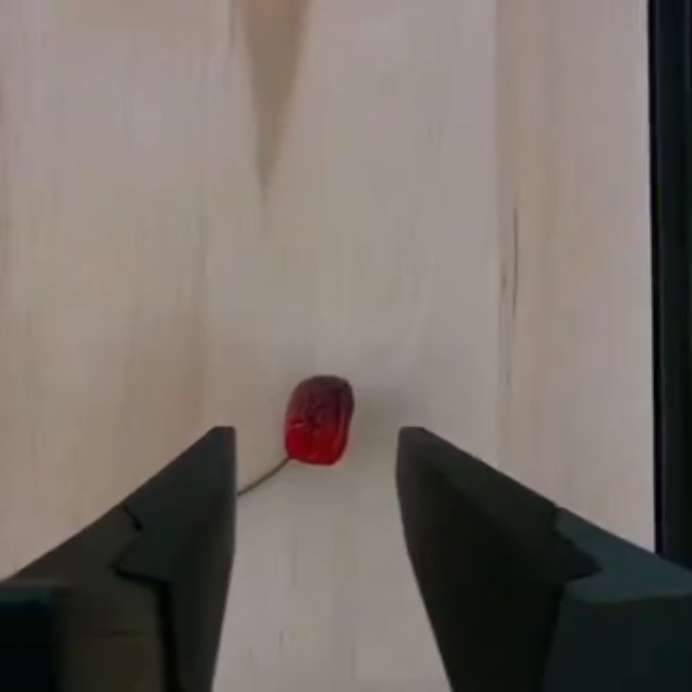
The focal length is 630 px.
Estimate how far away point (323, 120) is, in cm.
18.3
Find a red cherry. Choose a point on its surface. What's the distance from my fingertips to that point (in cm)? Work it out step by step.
Where the fingertips would meet: pixel (329, 460), depth ~ 11.0 cm
Red cherry: pixel (321, 418), depth ~ 16.3 cm
Forward = object depth - fingertip depth = 16.3 - 11.0 = 5.3 cm
Right of the fingertips ~ 0.3 cm
Down from the fingertips ~ -0.2 cm
Straight-line distance = sqrt(forward**2 + right**2 + down**2) = sqrt(5.3**2 + 0.3**2 + (-0.2)**2) = 5.3 cm
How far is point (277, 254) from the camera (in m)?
0.182
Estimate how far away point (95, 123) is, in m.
0.176
